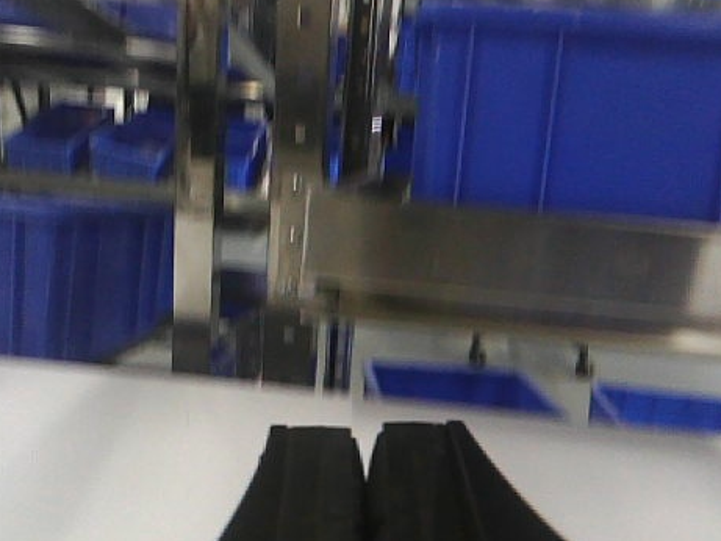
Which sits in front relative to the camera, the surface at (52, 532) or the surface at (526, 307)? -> The surface at (52, 532).
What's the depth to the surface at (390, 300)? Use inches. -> About 25.0 inches from the camera.
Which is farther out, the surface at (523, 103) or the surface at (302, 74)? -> The surface at (302, 74) is deeper.
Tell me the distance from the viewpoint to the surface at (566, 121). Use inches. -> About 23.3 inches.
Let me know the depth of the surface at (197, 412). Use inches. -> Around 24.4 inches.
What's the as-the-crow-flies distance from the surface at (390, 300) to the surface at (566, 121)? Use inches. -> About 7.8 inches, straight-line.
